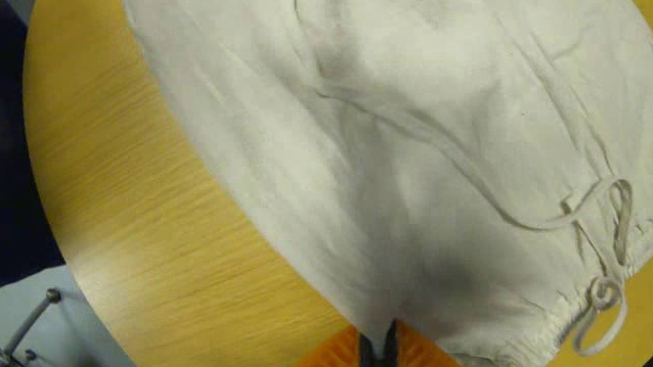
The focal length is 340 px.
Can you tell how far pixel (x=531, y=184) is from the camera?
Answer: 14.1 centimeters.
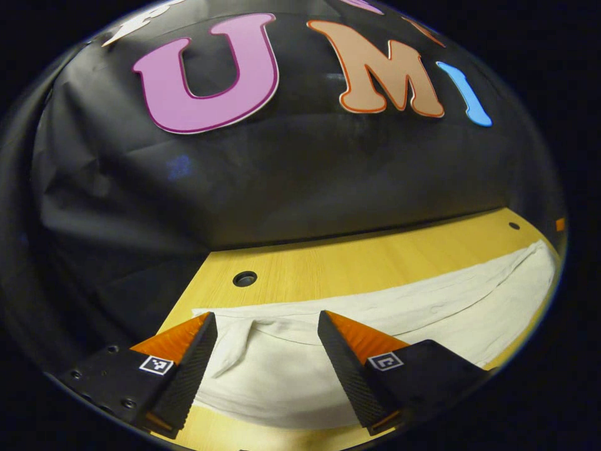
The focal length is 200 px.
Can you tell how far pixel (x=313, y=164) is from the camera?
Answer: 37.2 centimeters.
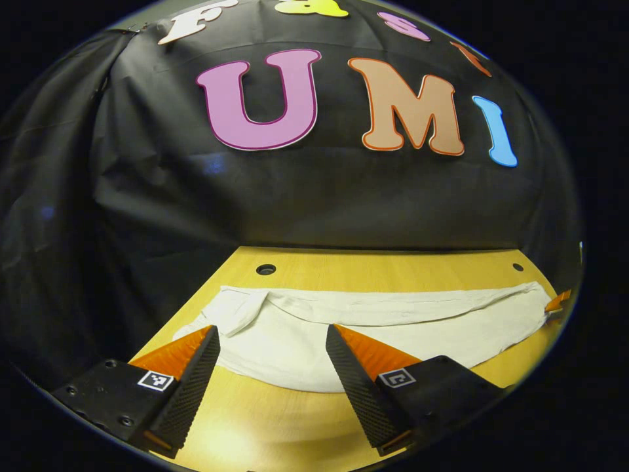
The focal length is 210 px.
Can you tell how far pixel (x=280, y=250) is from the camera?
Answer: 63.3 centimeters.
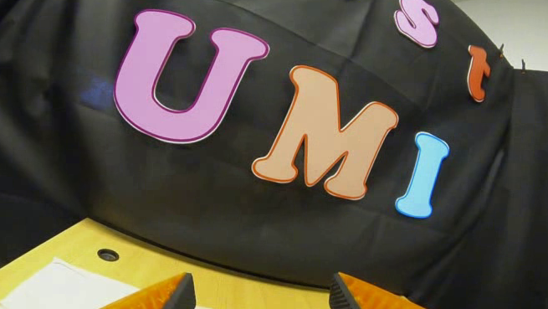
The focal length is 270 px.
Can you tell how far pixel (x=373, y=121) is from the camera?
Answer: 63.5 centimeters.
